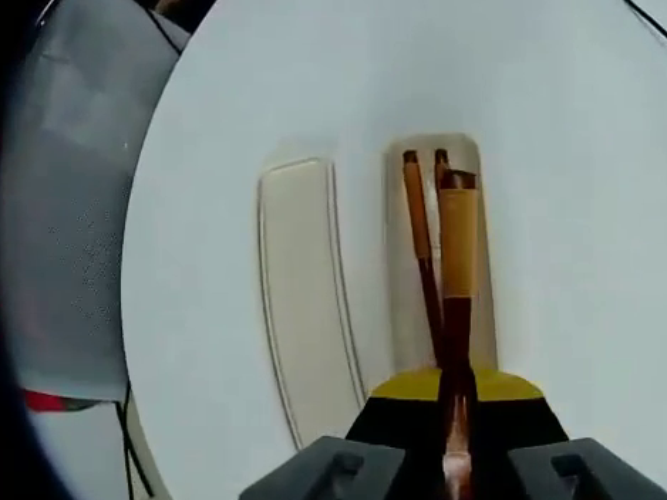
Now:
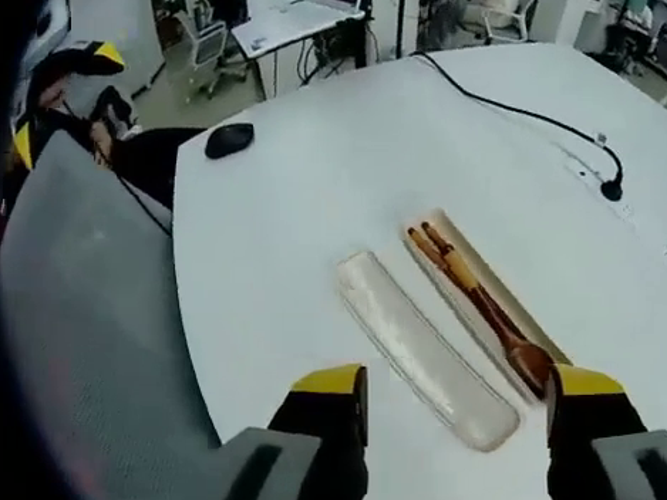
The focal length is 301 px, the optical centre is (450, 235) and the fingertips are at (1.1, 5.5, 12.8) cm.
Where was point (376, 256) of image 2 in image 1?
[335, 170]
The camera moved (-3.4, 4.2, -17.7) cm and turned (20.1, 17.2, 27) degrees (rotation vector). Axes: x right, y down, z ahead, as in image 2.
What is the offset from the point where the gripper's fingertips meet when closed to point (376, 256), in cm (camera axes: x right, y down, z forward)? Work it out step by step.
In image 1: (335, 170)
Lens distortion: small
Without the rotation = (335, 170) rotated by (-20.1, -17.2, -27) degrees = (218, 369)
Shift in x = 218 - 376 = -158 px
Pixels from centre = 218 - 450 = -232 px
Depth = (focal length * move right - pixels from centre * move ahead) / shift = (301 * (-3.4) - (-232) * (-17.7)) / (-158) = (-1023.4 - 4106.4) / (-158) = -5129.8 / (-158) = 32.5 cm
Right of the camera ≈ -8.2 cm
Down from the camera ≈ 2.3 cm
Offset = (right, down, depth) - fingertips = (-8.2, 2.3, 32.5) - (1.1, 5.5, 12.8) = (-9.3, -3.2, 19.7) cm
Between the fingers? no
